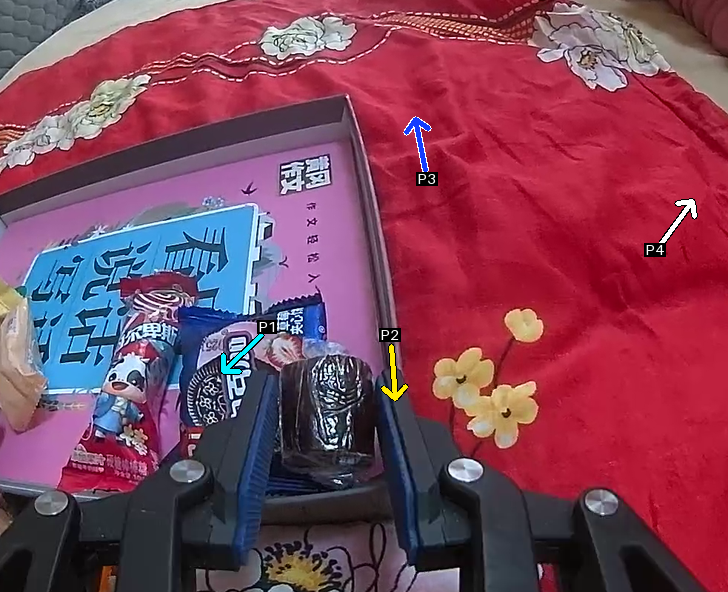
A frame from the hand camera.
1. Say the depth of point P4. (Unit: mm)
~200 mm
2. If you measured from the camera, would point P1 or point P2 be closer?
point P2
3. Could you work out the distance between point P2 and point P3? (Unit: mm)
~213 mm
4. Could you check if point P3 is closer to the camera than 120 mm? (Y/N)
N
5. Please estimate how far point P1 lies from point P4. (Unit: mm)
~248 mm
